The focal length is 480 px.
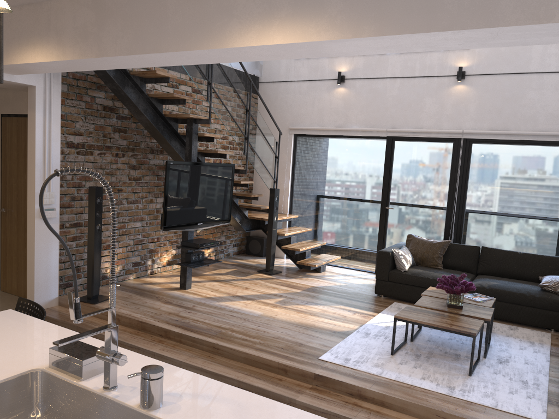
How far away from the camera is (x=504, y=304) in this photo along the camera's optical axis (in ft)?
17.2

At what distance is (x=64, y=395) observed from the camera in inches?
72.5

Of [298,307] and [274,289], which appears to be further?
[274,289]

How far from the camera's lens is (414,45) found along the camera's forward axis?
2.51 m

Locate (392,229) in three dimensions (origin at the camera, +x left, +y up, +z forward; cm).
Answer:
(-166, -19, 714)

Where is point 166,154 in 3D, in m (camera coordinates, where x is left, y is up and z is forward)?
(1.48, 0.82, 6.34)

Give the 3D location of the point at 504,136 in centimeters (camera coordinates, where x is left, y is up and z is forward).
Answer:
(-289, 103, 622)

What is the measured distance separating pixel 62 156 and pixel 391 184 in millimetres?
4420

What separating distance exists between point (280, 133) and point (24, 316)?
190 inches

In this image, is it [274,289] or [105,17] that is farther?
[274,289]

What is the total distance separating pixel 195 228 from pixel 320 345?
6.91 feet

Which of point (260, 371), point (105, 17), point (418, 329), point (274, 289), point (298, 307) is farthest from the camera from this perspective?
point (274, 289)

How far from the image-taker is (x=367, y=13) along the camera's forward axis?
7.93 feet

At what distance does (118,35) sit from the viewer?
3.29 m

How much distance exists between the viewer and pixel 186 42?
3.00 meters

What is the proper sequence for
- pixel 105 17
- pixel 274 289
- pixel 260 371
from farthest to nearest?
1. pixel 274 289
2. pixel 260 371
3. pixel 105 17

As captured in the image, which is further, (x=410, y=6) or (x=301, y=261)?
(x=301, y=261)

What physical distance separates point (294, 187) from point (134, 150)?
9.41 ft

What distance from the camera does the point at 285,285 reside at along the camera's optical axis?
246 inches

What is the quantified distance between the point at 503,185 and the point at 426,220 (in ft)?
3.64

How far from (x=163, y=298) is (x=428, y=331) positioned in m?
2.82

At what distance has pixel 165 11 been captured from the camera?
3.07 metres

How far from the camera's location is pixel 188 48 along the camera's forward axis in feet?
9.83
